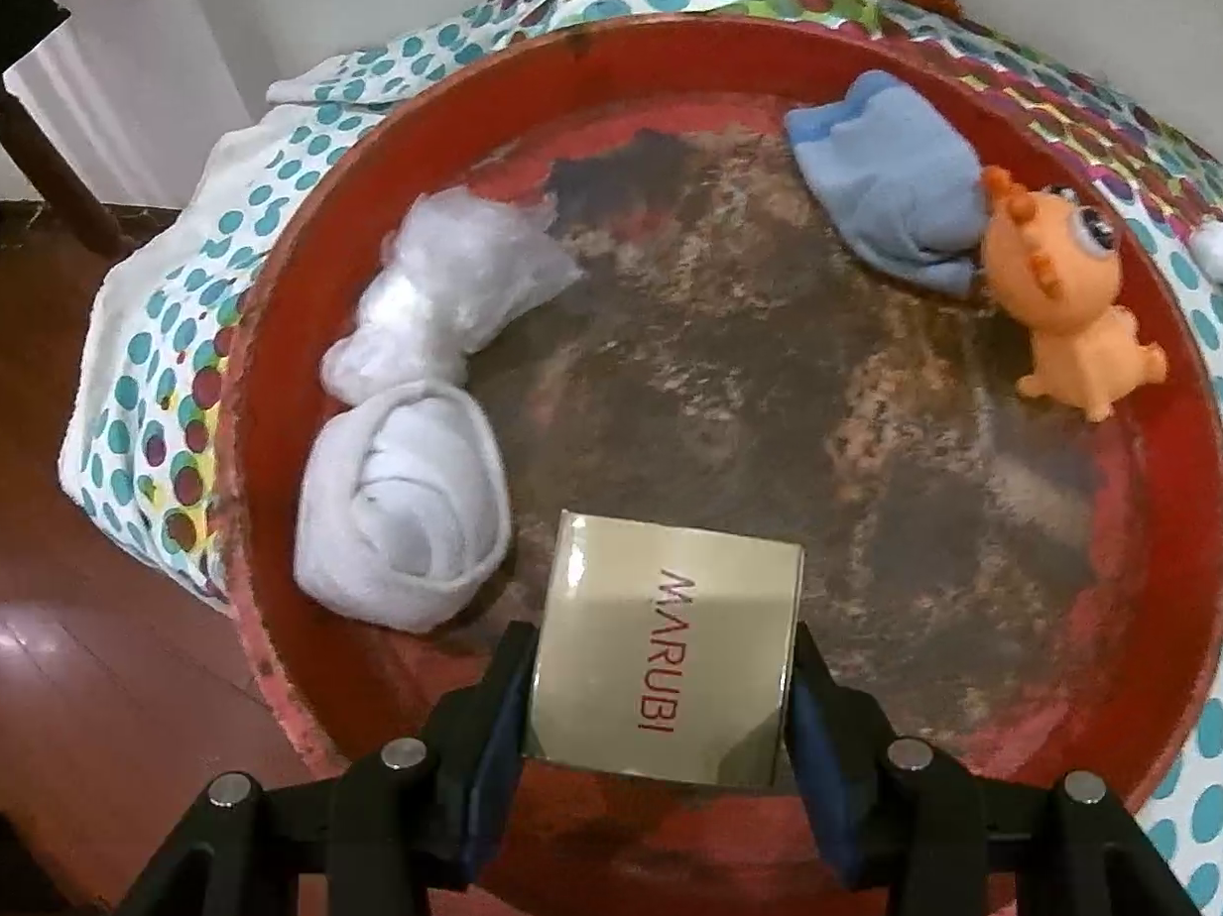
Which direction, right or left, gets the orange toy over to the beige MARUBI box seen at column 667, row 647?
left
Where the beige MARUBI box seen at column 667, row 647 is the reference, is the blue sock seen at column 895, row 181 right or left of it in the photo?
right
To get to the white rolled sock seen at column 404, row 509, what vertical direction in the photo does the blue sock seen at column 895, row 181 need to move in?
down
